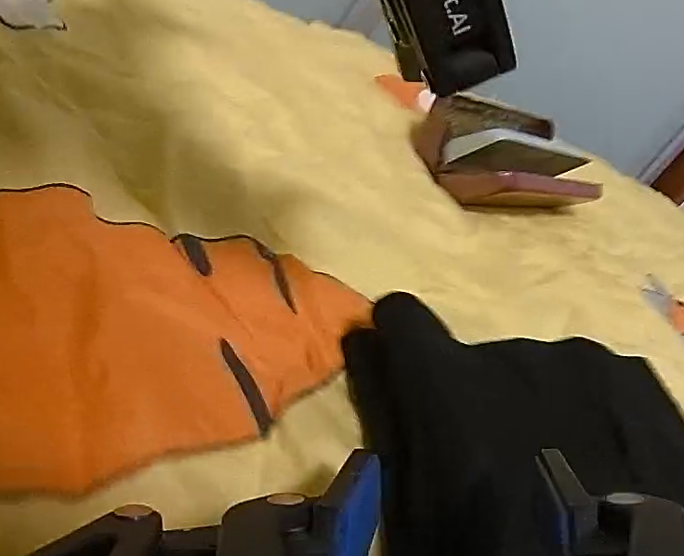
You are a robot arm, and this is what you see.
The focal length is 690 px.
pixel 428,135 observed depth (cm)	37.9
depth of pixel 219,274 (cm)	21.2
viewer distance to pixel 241,531 (cm)	8.7
